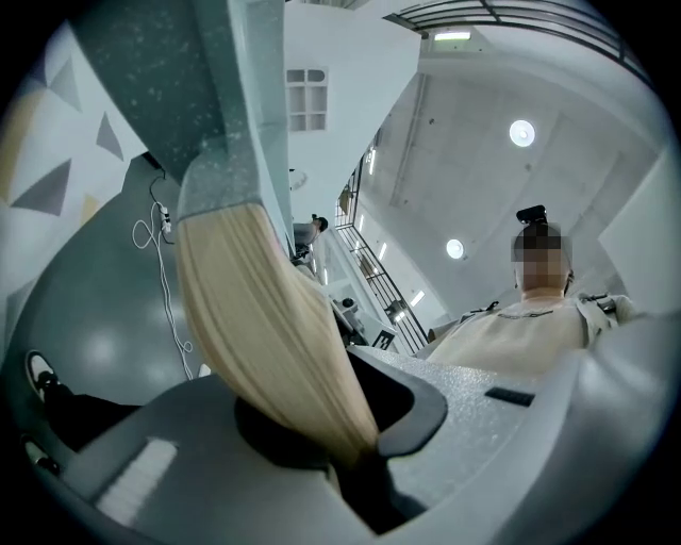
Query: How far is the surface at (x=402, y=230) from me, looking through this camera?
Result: 6.22 meters
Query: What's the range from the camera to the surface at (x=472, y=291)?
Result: 4.14 meters
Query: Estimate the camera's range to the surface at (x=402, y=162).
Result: 5.28 meters
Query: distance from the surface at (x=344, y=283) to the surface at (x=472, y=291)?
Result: 4.11 meters
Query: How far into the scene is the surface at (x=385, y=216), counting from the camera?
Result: 6.84 meters
